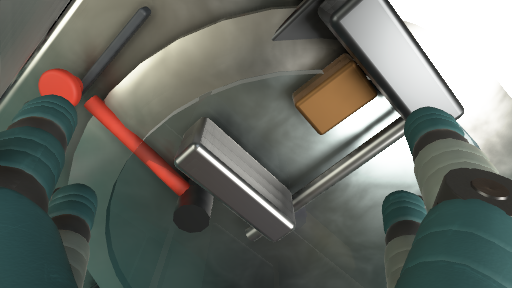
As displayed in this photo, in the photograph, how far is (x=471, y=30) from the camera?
30.2 cm

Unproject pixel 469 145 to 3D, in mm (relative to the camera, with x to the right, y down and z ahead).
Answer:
(58, 0, 90)

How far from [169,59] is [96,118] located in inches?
3.66

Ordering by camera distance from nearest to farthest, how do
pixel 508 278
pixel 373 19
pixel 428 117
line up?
pixel 508 278
pixel 428 117
pixel 373 19

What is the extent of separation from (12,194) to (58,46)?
0.977 feet

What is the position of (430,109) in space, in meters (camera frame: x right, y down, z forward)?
(0.060, -0.012, 0.114)

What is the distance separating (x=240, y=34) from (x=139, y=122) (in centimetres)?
12.6

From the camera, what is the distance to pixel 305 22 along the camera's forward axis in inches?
10.73

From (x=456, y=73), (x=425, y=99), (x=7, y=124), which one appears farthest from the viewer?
(x=7, y=124)

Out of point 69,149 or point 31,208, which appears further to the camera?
point 69,149

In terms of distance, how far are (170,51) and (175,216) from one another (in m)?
0.152

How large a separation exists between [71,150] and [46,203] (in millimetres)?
326

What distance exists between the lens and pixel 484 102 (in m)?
0.308

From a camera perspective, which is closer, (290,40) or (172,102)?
(290,40)

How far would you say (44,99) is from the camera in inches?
4.25

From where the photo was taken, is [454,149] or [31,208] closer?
[31,208]

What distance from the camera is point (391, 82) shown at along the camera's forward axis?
22.2 centimetres

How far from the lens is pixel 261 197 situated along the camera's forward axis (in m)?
0.273

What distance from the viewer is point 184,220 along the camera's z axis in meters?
0.317

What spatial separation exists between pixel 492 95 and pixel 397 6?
12.3cm

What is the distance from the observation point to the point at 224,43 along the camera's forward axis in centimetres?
28.3

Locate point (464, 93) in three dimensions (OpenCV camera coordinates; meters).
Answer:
(0.190, -0.046, 0.301)

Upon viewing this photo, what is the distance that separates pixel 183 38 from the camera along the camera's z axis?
286 millimetres
